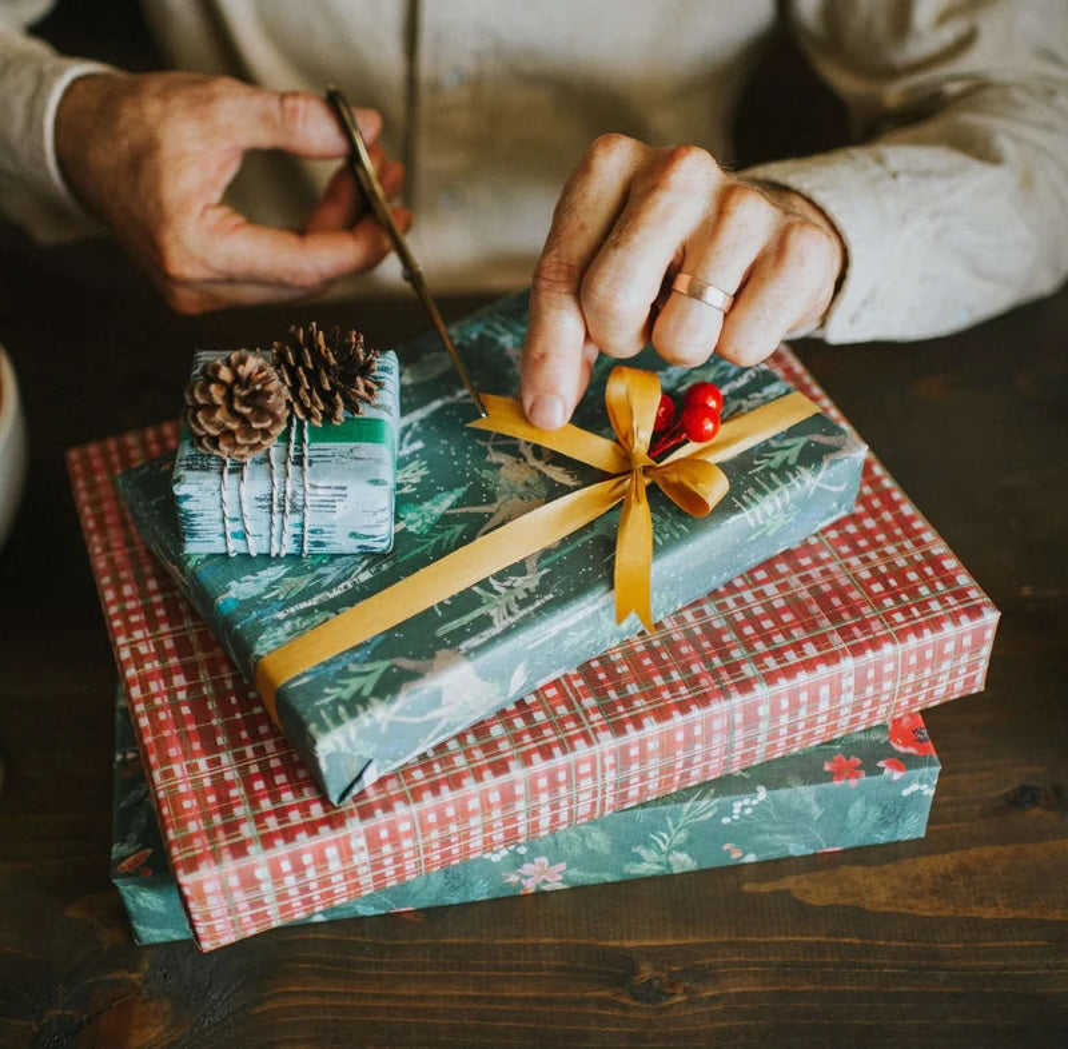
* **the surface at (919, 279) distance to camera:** 0.59 m
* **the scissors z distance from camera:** 0.57 m
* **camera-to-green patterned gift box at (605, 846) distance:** 0.48 m
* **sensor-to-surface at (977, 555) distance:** 0.56 m
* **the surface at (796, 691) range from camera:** 0.47 m
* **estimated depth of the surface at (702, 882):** 0.48 m
